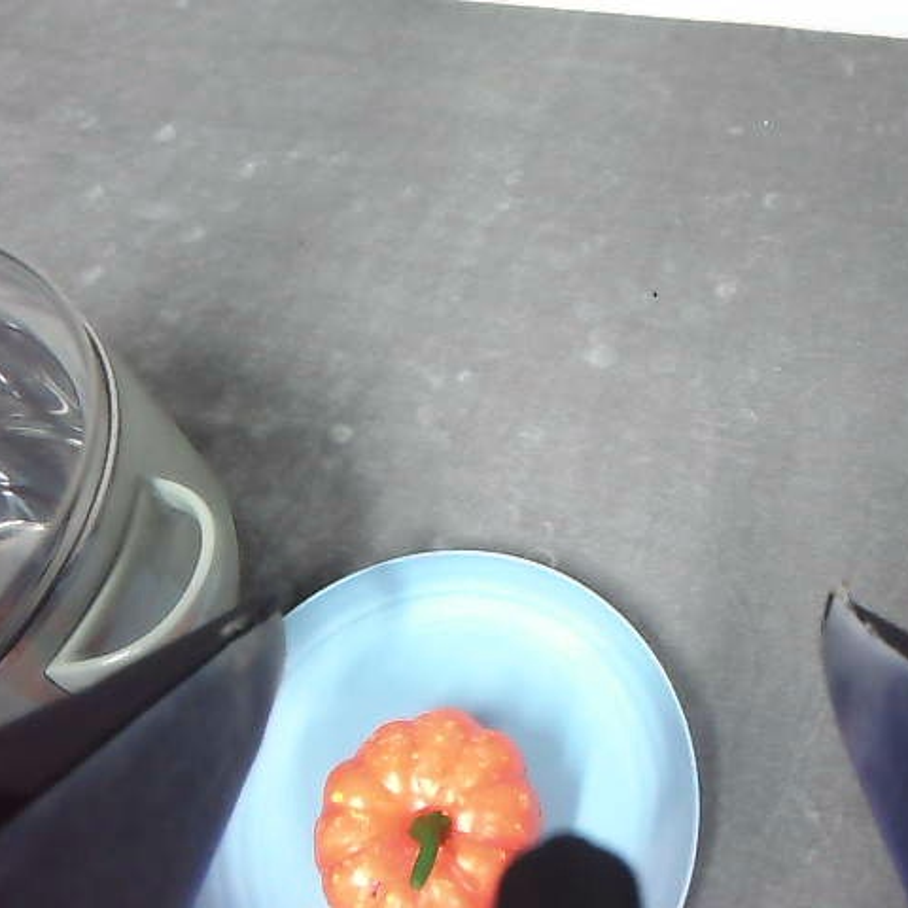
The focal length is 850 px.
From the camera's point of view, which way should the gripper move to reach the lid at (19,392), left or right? left
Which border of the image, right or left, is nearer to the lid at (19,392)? left
